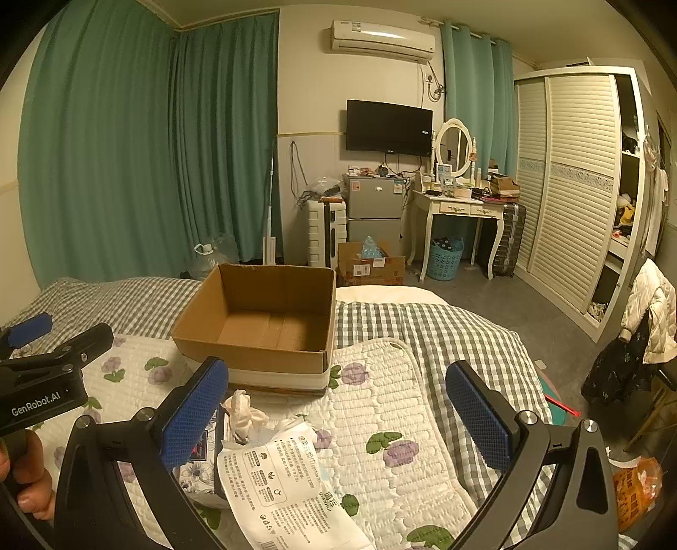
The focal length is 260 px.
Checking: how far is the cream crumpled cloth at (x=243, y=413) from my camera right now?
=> Around 25.8 cm.
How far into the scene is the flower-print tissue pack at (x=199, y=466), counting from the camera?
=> Around 21.3 cm.
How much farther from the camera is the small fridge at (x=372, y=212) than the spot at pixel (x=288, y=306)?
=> Around 130.5 cm.
